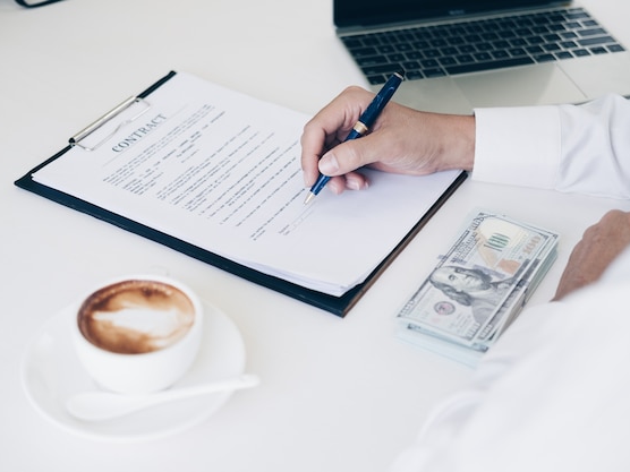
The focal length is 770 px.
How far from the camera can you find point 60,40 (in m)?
1.21

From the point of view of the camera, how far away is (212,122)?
1001mm

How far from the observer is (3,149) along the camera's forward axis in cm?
99

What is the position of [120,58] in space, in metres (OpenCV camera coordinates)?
(-0.29, -0.27, 1.17)

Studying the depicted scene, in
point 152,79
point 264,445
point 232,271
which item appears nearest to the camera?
point 264,445

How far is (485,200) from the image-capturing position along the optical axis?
3.02ft

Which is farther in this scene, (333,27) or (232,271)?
(333,27)

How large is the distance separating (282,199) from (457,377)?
0.30 meters

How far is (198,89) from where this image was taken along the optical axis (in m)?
1.07

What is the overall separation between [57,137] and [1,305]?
0.31m

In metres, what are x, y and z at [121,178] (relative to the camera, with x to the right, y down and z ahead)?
(-0.23, -0.07, 0.91)

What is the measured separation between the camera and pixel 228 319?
0.73 m

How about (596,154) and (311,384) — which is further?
(596,154)

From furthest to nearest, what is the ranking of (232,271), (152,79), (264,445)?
(152,79) > (232,271) > (264,445)

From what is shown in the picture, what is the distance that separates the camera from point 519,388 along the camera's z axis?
49cm

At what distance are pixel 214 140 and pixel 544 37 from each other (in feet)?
1.83

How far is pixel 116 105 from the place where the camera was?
1065mm

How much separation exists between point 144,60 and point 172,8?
186 mm

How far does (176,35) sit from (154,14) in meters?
0.09

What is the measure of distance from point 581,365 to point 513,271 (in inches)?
13.0

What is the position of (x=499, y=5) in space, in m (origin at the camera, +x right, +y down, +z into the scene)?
(0.30, -0.37, 1.25)

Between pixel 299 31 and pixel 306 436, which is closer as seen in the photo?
pixel 306 436

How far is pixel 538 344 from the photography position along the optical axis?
0.49m
